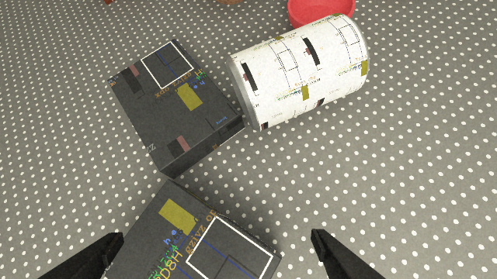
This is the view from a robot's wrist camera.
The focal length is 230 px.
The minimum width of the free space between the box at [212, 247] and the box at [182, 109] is 1.4 centimetres.
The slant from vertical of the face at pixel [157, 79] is 90°.
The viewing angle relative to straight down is 25°.
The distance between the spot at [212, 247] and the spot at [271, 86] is 12.8 centimetres.
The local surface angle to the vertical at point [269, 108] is 27°.
